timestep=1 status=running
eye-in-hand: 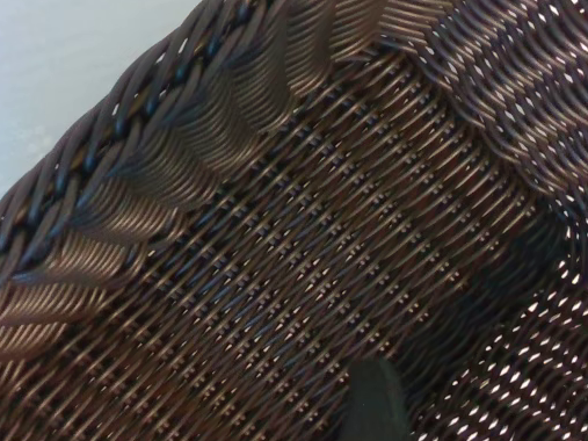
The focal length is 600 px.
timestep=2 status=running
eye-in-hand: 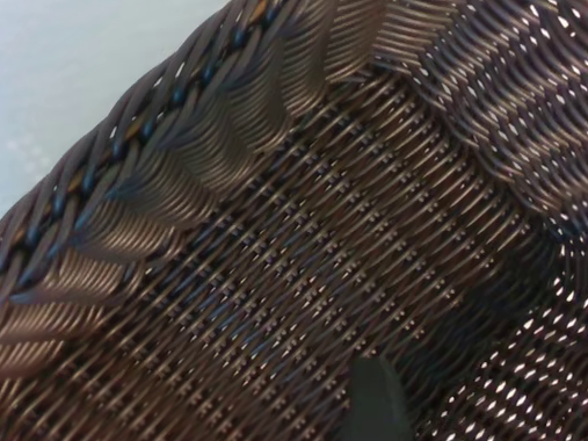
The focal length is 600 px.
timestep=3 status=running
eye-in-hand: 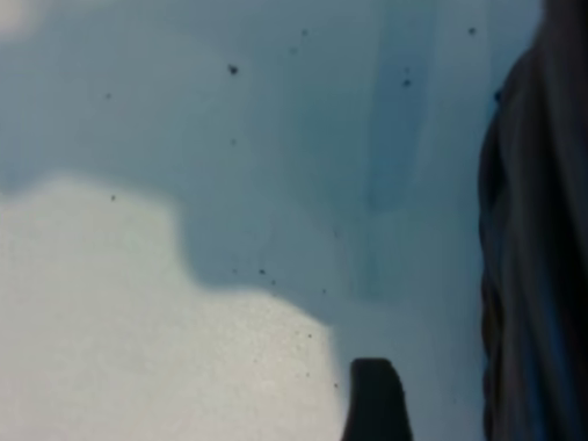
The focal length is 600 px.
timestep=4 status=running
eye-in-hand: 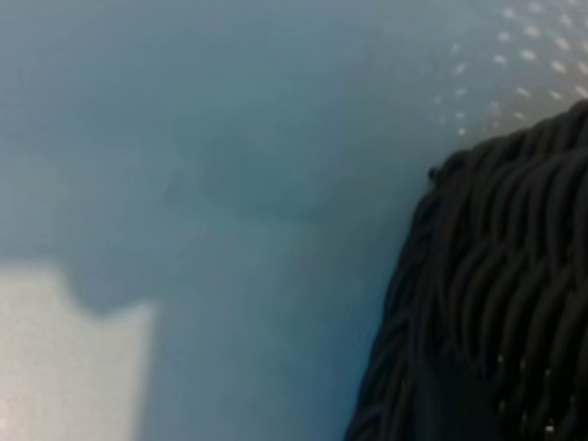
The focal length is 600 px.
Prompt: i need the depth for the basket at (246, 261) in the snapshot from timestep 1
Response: About 277 mm.

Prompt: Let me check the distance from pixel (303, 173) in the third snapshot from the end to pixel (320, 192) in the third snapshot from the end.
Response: Estimated: 12 mm.

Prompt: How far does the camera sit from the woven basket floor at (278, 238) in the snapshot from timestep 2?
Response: It's roughly 280 mm from the lens.

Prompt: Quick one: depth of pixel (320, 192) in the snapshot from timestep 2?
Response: Maybe 281 mm.

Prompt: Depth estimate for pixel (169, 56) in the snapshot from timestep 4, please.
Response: 132 mm, roughly.

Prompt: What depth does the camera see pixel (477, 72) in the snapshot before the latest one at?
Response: I'd estimate 135 mm.

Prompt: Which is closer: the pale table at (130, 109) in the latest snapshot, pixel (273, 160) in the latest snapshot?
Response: The pale table at (130, 109) in the latest snapshot, I think.

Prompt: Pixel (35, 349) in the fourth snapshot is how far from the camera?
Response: Pixel (35, 349) in the fourth snapshot sits about 138 mm away.

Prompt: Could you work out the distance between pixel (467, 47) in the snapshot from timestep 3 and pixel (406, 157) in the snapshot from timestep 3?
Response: Around 28 mm.

